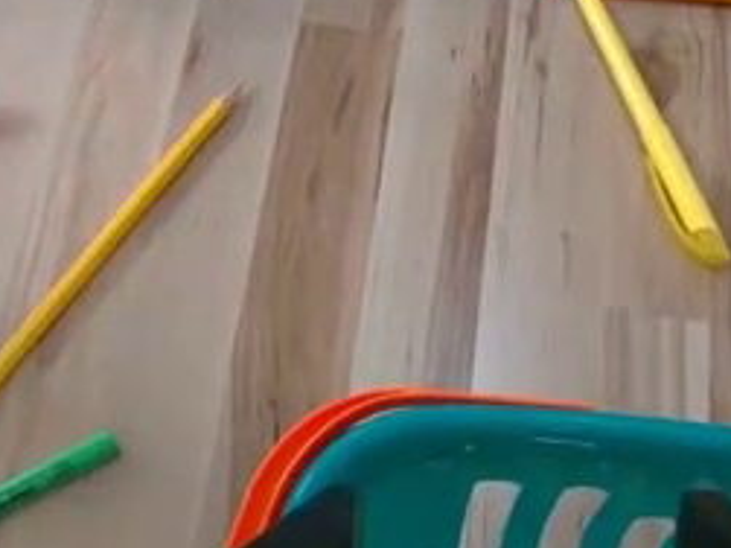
How far away from the viewer does the spot at column 147, row 80 sit in mm?
407 mm
How far away from the viewer does the spot at column 581, row 444 sit in mm?
238 mm
How far away from the viewer does the spot at column 604, row 199 sit in mm?
378 mm
